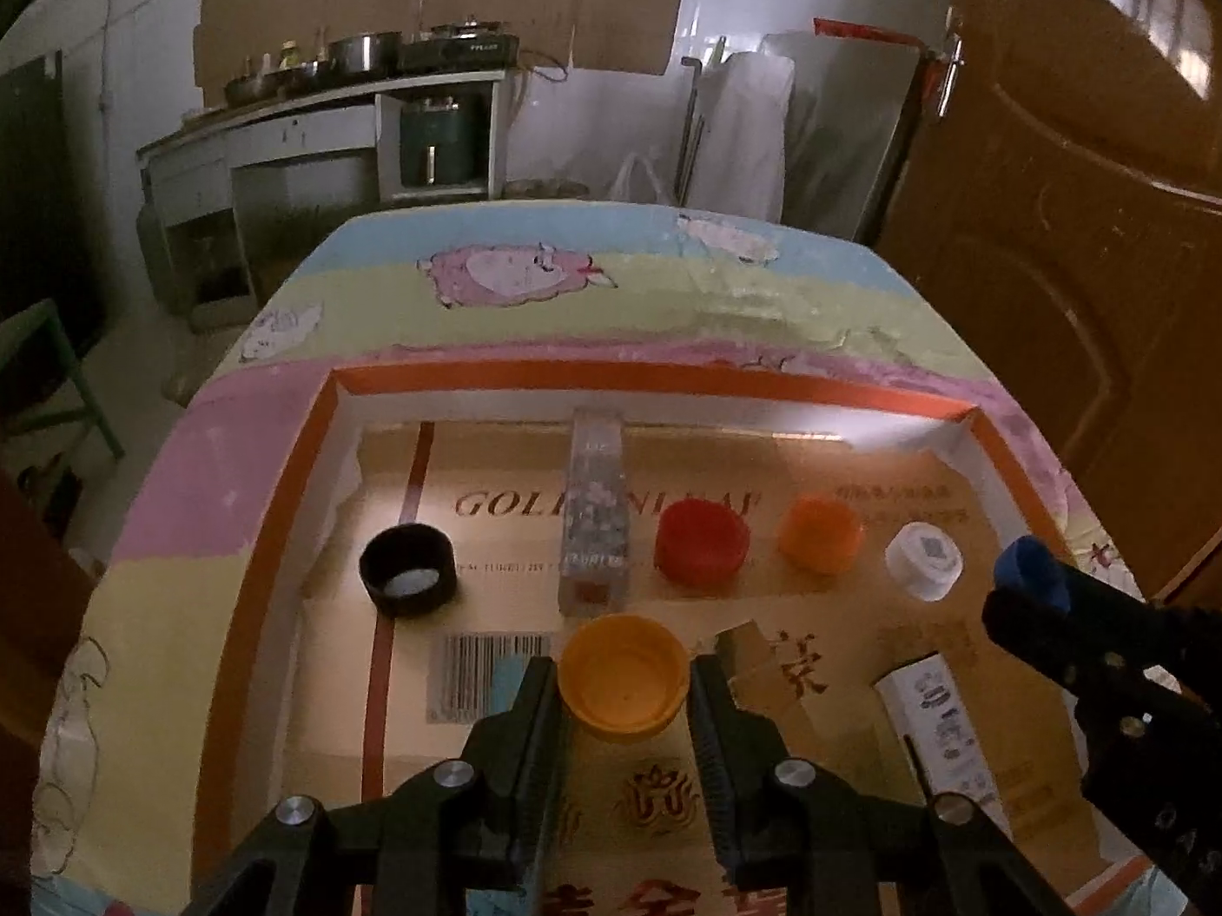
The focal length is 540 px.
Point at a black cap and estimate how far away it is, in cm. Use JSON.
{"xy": [407, 572], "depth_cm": 16.0}
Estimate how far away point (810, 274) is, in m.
0.377
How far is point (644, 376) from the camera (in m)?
0.200
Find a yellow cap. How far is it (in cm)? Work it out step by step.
Position in the image: (624, 688)
Endpoints: (558, 677), (689, 677)
Size in the image = 689 - 558 = 131 px
Physical size ≈ 2.9 cm
Depth = focal length · physical size / size in the image = 540 · 2.9 / 131 = 12.0 cm
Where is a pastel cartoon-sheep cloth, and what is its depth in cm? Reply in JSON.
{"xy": [546, 310], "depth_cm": 28.1}
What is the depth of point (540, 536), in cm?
17.8
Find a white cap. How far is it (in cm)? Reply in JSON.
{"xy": [924, 559], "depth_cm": 17.2}
